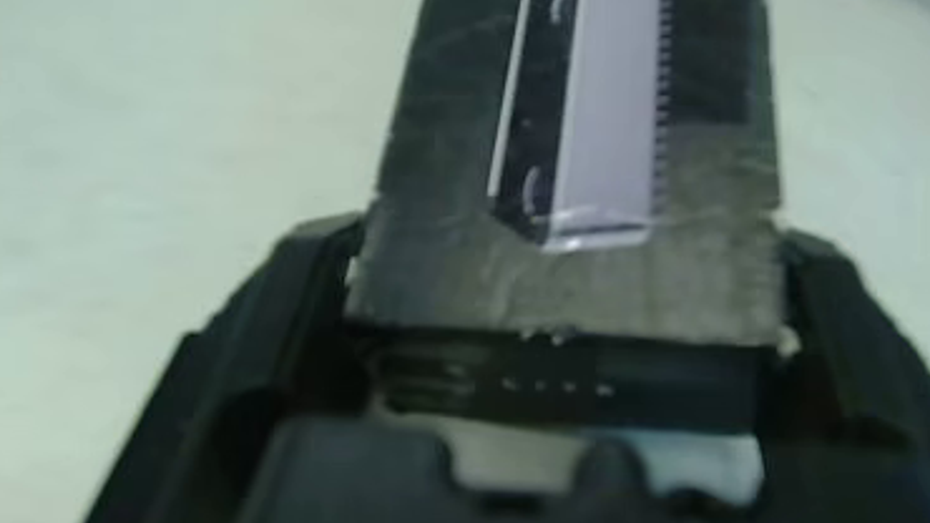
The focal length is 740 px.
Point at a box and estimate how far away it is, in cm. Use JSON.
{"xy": [571, 257], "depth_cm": 9.5}
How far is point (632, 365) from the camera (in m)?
0.093
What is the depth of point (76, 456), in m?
0.094
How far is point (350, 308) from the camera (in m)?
0.092
